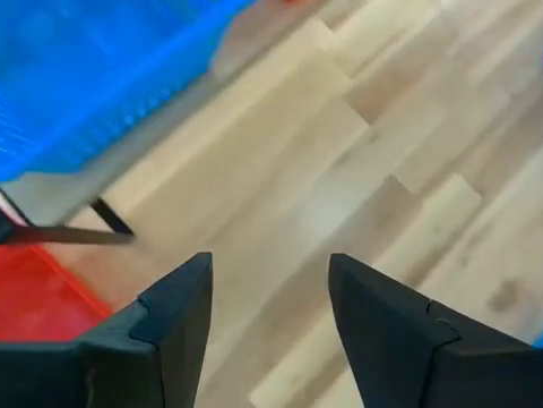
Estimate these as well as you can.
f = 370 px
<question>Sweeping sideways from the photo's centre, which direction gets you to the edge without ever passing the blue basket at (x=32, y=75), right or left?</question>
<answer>Right</answer>
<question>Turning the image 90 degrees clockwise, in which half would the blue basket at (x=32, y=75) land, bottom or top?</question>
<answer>Top</answer>
